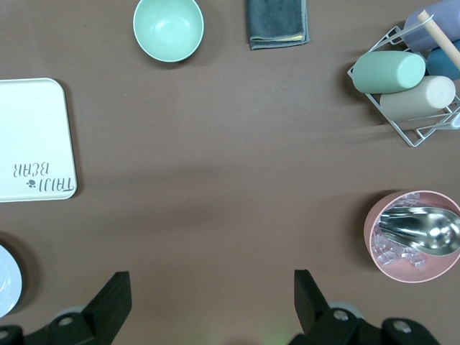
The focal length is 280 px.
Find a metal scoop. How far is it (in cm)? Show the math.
Position in the image: (427, 229)
Endpoints: (419, 207), (419, 249)
Size in pixels = 249 - 207 = 42 px
Real size ≈ 9.0 cm
Distance from the camera = focal length × real size / size in pixels = 280 × 9.0 / 42 = 60.0 cm
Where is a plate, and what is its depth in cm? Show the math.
Position in the image: (37, 168)
Endpoints: (34, 78), (38, 200)
Size in pixels = √((38 - 34)² + (200 - 78)²) = 122 px
Real size ≈ 27.2 cm
Distance from the camera = focal length × real size / size in pixels = 280 × 27.2 / 122 = 62.4 cm
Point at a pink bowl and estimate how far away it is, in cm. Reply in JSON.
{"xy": [401, 271], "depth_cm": 60.9}
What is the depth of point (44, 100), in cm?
60.4
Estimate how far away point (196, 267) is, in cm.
66.7
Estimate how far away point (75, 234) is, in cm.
65.5
